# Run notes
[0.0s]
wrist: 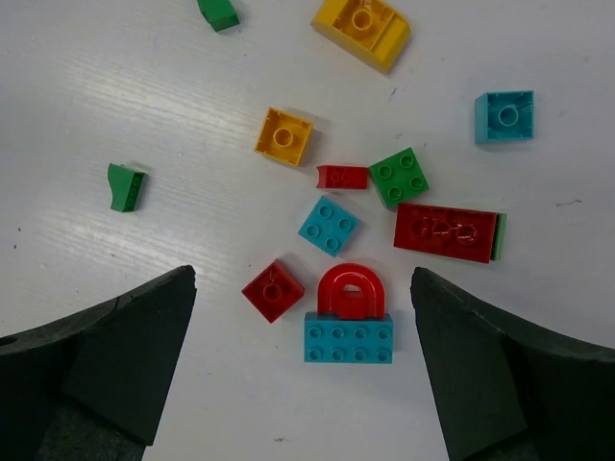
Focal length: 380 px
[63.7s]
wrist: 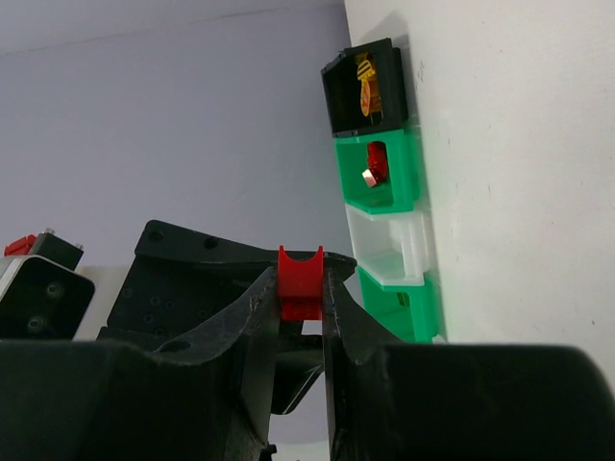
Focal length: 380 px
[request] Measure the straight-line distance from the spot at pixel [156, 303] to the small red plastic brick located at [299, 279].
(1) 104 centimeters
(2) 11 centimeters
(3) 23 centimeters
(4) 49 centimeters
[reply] 2
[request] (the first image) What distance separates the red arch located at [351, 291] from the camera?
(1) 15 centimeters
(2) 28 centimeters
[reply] 2
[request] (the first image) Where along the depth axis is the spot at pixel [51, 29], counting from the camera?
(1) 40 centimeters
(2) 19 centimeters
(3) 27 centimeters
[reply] 3
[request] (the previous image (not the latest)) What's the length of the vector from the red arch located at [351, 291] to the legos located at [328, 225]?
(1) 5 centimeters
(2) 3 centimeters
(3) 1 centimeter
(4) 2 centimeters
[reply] 1
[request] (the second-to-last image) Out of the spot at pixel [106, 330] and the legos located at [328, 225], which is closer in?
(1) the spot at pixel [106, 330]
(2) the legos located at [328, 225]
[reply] 1
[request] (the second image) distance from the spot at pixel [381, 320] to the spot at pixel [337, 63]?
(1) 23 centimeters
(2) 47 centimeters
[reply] 2
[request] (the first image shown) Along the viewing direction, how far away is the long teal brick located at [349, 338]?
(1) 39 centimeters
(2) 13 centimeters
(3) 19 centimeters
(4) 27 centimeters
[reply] 4
